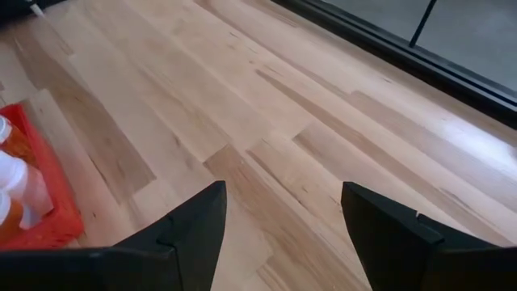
In the wrist view, how should the gripper be shifted to sit in line with the basket located at (68, 221)? Measure in m. Roughly is fine. Reply in plain English.
Needs 0.17 m left and 0.08 m down to point at the basket located at (68, 221).
How far must I push the gripper forward so the fingertips line up with the basket located at (68, 221)? Measure in m. Roughly is fine. Tell me briefly.
Around 0.08 m to go.
